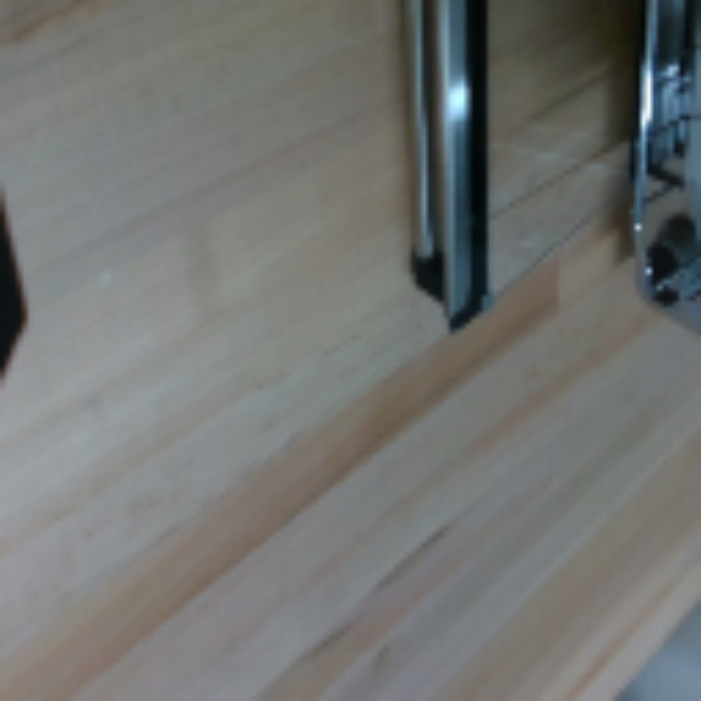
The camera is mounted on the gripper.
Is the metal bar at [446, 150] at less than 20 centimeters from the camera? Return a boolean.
False
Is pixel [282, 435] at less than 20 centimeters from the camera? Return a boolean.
False
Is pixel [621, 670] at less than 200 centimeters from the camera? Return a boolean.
True
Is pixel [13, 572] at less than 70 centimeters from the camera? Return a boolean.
True
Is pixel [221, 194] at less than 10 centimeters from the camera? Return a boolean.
False
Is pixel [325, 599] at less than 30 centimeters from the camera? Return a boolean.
False
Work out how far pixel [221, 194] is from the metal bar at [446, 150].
12 centimeters
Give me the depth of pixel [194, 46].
29 centimeters
